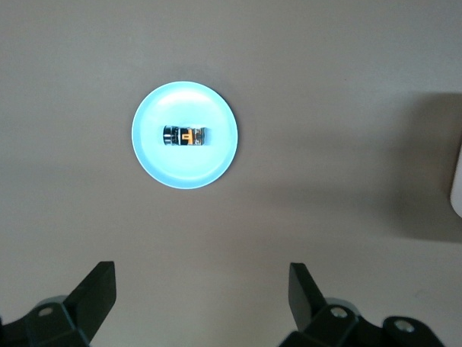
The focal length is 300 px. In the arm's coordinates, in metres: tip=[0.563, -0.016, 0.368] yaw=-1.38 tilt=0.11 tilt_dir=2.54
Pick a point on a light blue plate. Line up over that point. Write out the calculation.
Light blue plate: pixel (180, 103)
Going straight down, the gripper lands at: (231, 167)
Gap right in the image ≈ -0.085 m
Gap up in the image ≈ 0.114 m
Image right, in the arm's axes = (cos(yaw), sin(yaw)) = (cos(-1.38), sin(-1.38)) = (0.190, -0.982)
Image up, in the arm's axes = (-sin(yaw), cos(yaw)) = (0.982, 0.190)
Move = gap right × image right + gap up × image up = -0.085 × (0.190, -0.982) + 0.114 × (0.982, 0.190) = (0.096, 0.105) m
Goal = tip + move = (0.563, -0.016) + (0.096, 0.105) = (0.659, 0.089) m
Length of the move = √(0.096² + 0.105²) = 0.142 m
Lined up before moving (within 0.02 m)? 0.142 ≥ 0.02, so no
